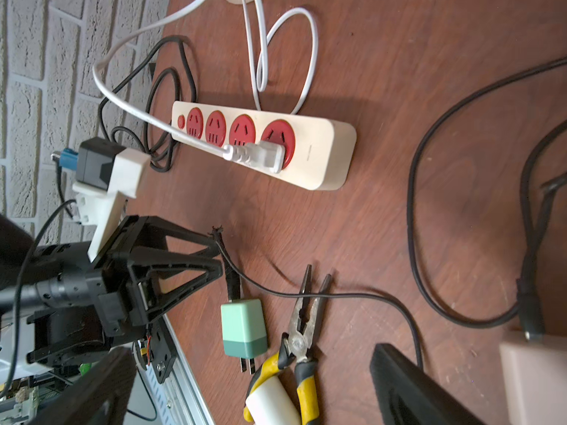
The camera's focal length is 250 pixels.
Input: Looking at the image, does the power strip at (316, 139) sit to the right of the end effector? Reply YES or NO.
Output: YES.
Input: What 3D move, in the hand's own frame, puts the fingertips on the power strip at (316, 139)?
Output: Right 4.0 centimeters, up 5.8 centimeters and forward 10.7 centimeters.
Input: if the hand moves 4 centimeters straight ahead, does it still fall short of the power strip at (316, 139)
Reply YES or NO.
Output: YES.
